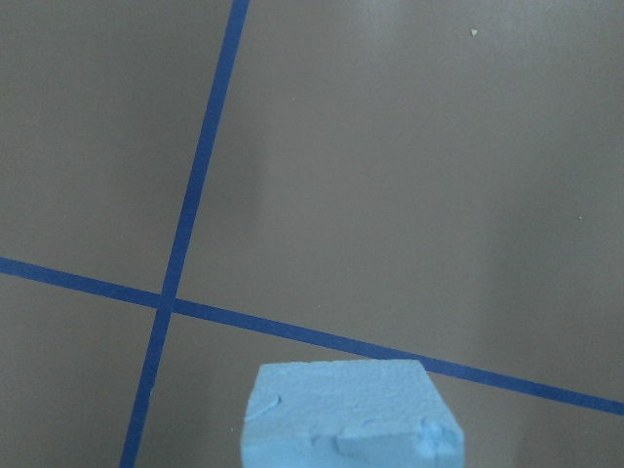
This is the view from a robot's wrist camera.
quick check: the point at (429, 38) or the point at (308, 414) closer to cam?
the point at (308, 414)
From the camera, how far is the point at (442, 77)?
30.8 cm
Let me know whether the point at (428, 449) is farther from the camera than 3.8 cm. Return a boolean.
true
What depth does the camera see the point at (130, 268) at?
30.0 cm
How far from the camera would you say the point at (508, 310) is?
32.7 cm
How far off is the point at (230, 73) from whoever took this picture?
29.5 cm
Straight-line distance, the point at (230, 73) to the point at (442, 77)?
14.2 cm
